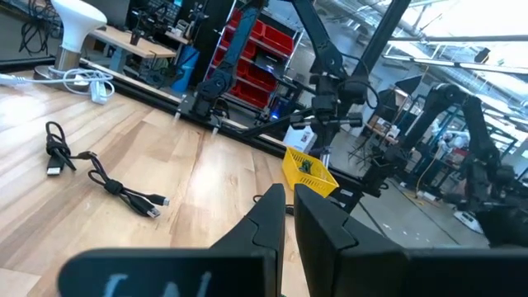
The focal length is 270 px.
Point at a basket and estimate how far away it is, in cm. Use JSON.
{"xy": [319, 181], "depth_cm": 61.6}
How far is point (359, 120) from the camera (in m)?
0.65
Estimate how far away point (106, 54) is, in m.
2.64
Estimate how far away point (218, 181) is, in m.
0.51
